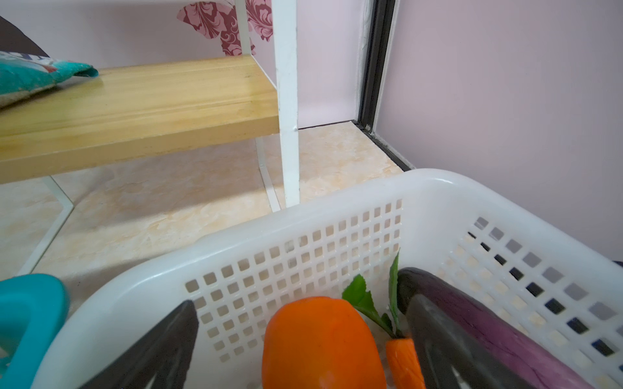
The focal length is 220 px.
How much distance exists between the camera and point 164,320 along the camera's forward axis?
79 millimetres

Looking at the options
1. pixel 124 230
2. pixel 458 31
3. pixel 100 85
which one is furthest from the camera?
pixel 458 31

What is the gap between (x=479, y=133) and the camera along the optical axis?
30.4 cm

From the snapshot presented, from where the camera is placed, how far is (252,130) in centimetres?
12.9

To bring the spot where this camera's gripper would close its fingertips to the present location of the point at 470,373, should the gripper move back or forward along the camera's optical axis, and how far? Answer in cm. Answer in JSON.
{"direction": "back", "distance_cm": 3.2}

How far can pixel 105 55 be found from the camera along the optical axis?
1.224 feet

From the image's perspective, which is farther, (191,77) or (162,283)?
(191,77)

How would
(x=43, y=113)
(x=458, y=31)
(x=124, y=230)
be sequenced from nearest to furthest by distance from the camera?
(x=43, y=113) → (x=124, y=230) → (x=458, y=31)

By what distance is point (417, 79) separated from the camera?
39.5cm

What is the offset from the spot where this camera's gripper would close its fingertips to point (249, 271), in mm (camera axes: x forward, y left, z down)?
(47, 33, 3)

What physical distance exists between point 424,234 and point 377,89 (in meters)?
0.40

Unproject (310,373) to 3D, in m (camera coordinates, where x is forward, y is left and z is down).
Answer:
(0.111, -0.004, 0.090)

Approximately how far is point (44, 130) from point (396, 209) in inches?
9.13

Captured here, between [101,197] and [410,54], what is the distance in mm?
564

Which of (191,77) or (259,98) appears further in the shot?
(191,77)

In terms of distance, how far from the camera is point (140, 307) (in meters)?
0.12

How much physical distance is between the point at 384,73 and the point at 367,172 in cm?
24.8

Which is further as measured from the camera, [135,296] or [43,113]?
[43,113]

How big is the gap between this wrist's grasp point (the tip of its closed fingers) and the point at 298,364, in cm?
4.2

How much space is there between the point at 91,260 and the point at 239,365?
0.22 metres

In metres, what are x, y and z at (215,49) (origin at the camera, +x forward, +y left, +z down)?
(0.415, 0.165, -0.240)

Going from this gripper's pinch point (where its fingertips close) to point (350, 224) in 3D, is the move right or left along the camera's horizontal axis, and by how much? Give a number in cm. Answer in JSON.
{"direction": "right", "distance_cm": 3.7}

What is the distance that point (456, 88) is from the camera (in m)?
0.33

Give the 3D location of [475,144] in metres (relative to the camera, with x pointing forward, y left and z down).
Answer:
(0.312, -0.249, -0.054)

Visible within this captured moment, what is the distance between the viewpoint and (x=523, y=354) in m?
0.12

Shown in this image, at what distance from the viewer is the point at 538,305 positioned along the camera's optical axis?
13.3 cm

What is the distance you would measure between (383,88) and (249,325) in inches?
19.48
